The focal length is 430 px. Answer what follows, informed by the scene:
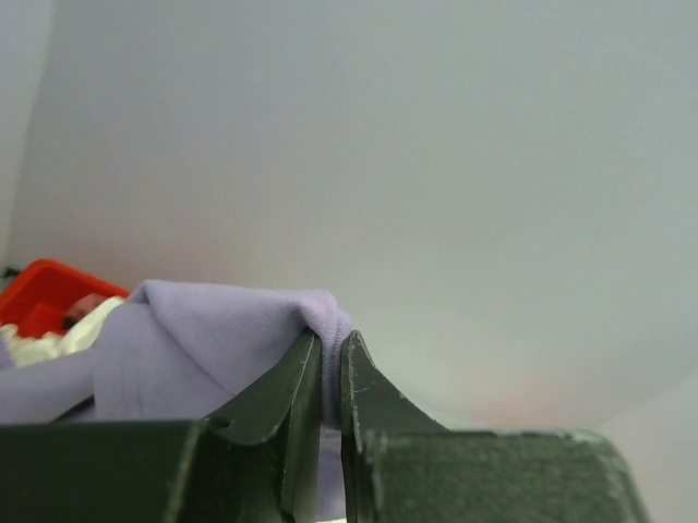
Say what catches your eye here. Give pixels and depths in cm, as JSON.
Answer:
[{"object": "lavender t-shirt", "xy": [207, 338], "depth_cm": 15.5}]

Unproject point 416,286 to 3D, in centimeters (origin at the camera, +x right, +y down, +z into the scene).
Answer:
(9.2, 3.2, 65.7)

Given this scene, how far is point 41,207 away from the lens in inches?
21.21

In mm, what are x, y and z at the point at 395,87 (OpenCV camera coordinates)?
(43, -193, 461)

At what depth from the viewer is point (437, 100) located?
0.472m

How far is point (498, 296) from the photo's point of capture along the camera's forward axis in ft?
2.236

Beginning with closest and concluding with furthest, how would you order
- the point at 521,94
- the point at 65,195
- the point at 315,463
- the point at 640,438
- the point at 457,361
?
1. the point at 315,463
2. the point at 521,94
3. the point at 65,195
4. the point at 457,361
5. the point at 640,438

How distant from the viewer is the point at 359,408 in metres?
0.079

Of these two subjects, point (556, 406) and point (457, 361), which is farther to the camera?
point (556, 406)

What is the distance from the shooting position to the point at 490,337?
747 millimetres

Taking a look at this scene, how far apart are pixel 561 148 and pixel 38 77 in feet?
1.933

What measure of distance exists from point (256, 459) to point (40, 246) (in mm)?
682

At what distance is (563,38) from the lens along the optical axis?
435mm

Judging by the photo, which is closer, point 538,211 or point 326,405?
point 326,405

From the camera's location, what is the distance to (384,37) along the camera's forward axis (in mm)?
428

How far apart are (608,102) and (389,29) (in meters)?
0.266

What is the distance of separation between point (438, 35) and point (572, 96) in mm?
172

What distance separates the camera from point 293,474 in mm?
70
